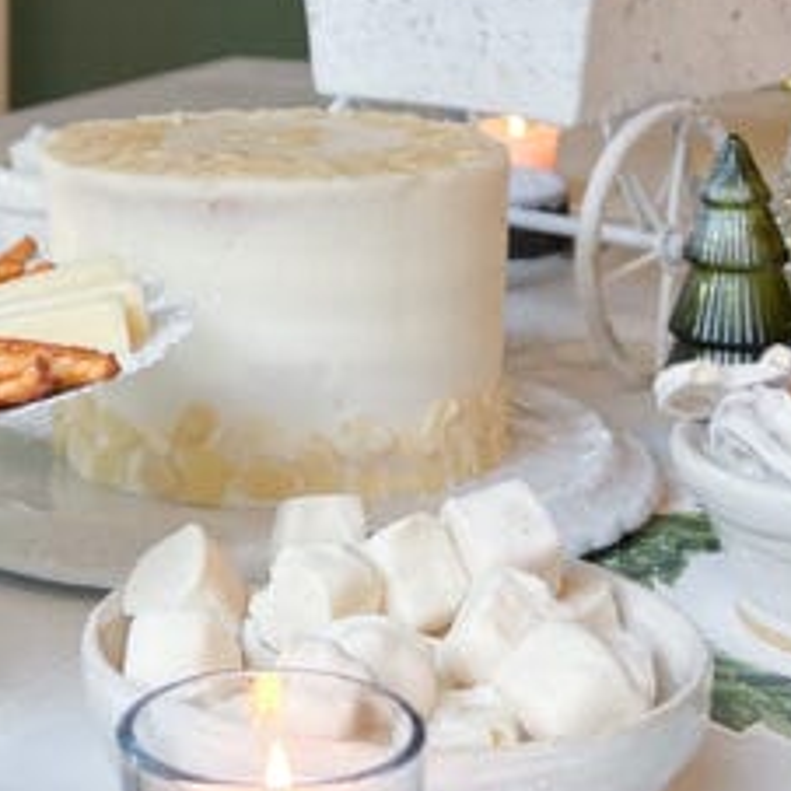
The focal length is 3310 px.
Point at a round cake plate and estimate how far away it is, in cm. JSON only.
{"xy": [113, 526], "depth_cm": 107.3}
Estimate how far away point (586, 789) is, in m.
0.820
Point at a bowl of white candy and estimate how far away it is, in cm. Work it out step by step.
Location: (460, 652)
Edges: (138, 561), (691, 750)
Apparent size = sqrt((691 - 138)^2 + (750 - 561)^2) = 584 px
Actual size ≈ 15.3 cm
Distance = focal length * actual size / apparent size = 3310 * 15.3 / 584 = 86.7 cm
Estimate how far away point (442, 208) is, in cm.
109.8
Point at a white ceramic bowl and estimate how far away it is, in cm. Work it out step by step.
Location: (516, 785)
Edges: (103, 722), (670, 785)
Apparent size = sqrt((670 - 103)^2 + (785 - 722)^2) = 570 px
Actual size ≈ 14.2 cm
Distance = focal length * actual size / apparent size = 3310 * 14.2 / 570 = 82.5 cm
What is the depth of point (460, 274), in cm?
110.9
